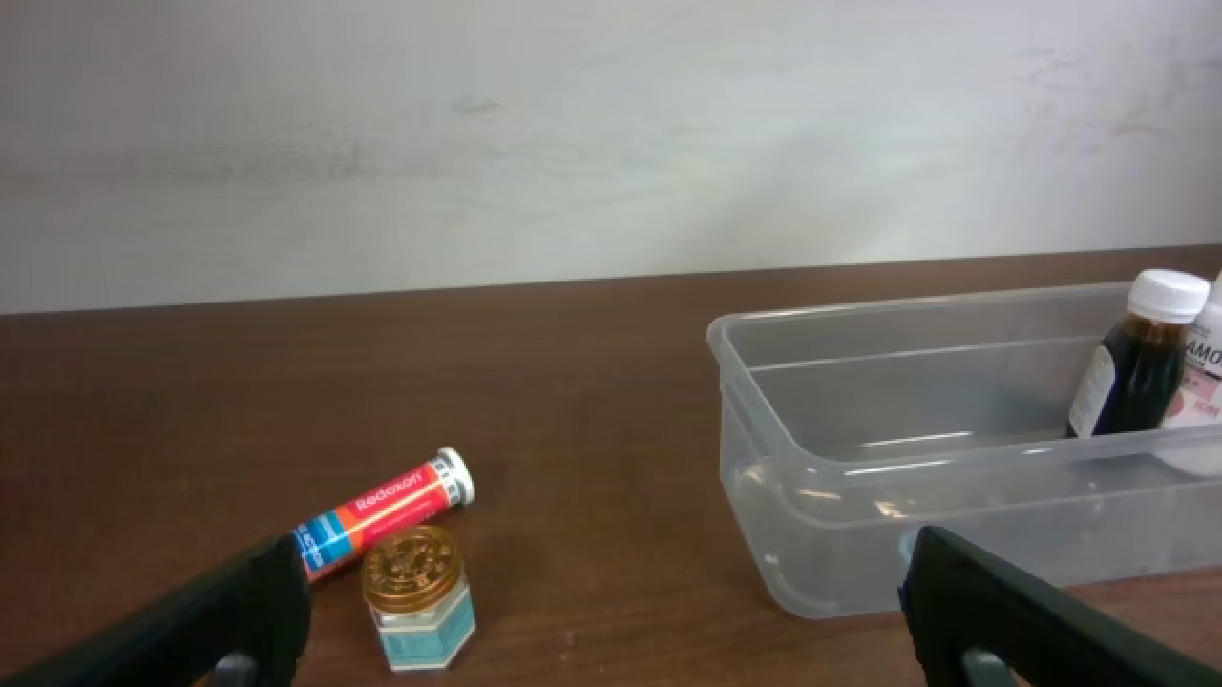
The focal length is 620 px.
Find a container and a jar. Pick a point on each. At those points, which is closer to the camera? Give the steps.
Container: pixel (898, 399), depth: about 37.0 cm
Jar: pixel (413, 575), depth: about 24.8 cm
Comparison: 24.8 < 37.0
Closer to the camera: jar
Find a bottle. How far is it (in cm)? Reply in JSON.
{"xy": [1131, 382], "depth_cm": 33.8}
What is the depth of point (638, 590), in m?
0.30
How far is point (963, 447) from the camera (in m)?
0.38
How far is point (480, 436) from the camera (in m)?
0.41
